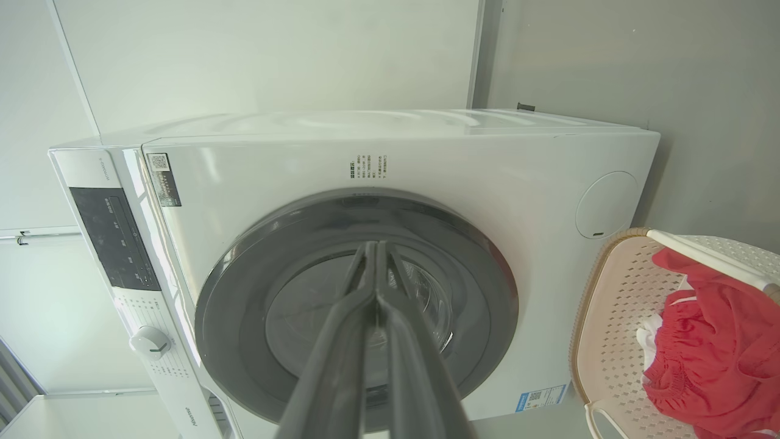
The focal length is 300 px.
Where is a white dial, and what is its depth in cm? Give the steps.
Location: (150, 343)
Edge pixels: (137, 331), (162, 355)
Size in pixels = sqrt((162 - 137)^2 + (355 - 331)^2) = 35 px
Physical size ≈ 5.8 cm
Distance from the camera = focal length * physical size / size in pixels = 300 * 5.8 / 35 = 49.7 cm
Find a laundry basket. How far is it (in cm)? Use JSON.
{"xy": [629, 287], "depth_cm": 42.3}
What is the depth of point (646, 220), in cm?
47.9
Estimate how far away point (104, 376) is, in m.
1.179
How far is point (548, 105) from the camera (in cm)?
70.5
